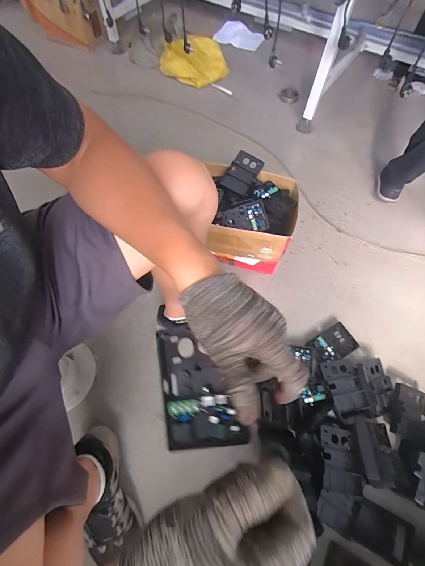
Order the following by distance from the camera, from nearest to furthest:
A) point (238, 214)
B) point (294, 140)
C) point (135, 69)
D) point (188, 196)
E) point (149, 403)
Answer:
point (188, 196) → point (149, 403) → point (238, 214) → point (294, 140) → point (135, 69)

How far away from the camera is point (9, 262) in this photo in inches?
11.45

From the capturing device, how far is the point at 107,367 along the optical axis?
0.737 metres

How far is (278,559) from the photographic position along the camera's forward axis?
17.0 centimetres

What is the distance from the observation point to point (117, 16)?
1.357 meters

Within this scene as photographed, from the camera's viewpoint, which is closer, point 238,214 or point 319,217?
point 238,214

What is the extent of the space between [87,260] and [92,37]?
5.385 feet

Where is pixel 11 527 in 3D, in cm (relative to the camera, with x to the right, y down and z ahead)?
(-22.2, 27.0, 29.4)

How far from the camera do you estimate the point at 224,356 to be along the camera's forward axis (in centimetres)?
24.6

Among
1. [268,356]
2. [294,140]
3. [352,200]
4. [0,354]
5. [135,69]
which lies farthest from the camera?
[135,69]

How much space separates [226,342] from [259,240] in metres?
0.530

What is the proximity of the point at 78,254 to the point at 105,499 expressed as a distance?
49.6 centimetres

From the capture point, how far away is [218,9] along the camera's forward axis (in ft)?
4.392

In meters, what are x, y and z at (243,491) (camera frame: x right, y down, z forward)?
(0.022, 0.146, 0.186)

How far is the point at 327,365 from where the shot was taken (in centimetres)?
70.3

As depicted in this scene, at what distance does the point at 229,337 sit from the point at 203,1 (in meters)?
1.944

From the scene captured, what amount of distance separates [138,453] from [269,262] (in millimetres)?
615

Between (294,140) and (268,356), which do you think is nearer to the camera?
(268,356)

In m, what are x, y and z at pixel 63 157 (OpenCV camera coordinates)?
(-0.165, -0.140, 0.296)

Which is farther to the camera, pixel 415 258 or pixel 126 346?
pixel 415 258

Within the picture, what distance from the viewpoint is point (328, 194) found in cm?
102.3

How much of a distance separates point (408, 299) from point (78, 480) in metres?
0.965

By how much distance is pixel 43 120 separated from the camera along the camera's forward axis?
0.842ft
